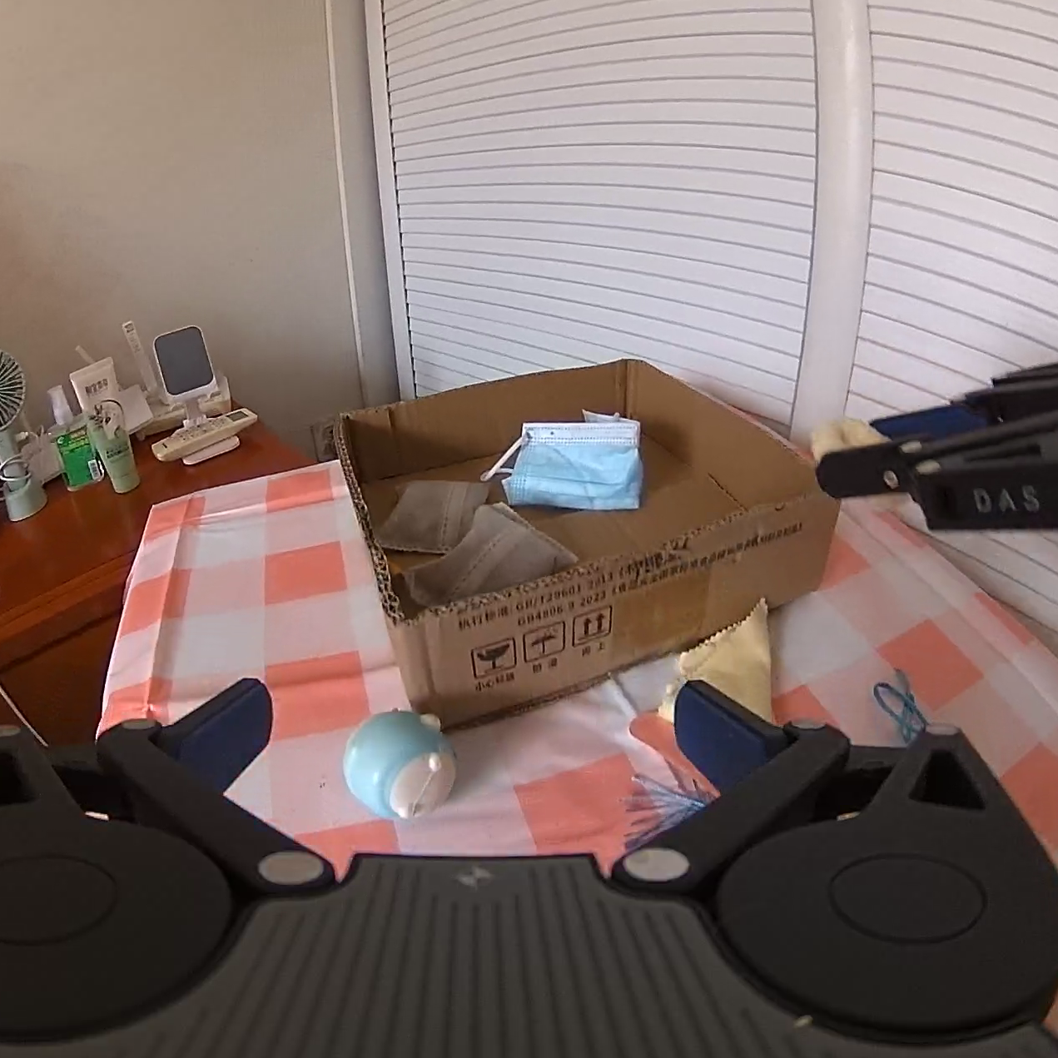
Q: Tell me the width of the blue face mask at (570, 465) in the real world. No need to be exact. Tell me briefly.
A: Probably around 58 mm.
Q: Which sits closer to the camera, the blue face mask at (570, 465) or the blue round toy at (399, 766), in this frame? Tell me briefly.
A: Closer: the blue round toy
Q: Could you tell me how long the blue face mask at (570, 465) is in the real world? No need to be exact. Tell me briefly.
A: Best guess, 100 mm.
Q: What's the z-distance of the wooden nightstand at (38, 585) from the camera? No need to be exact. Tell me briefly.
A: 504 mm.
